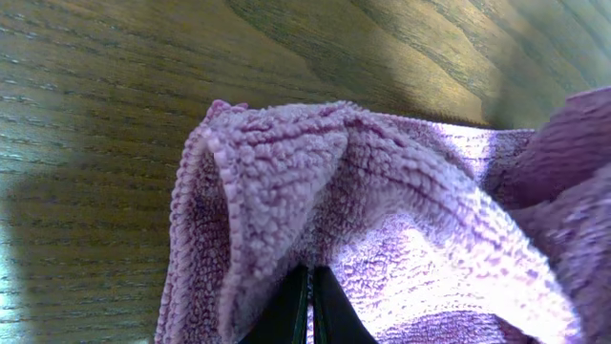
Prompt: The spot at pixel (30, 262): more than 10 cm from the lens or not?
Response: No

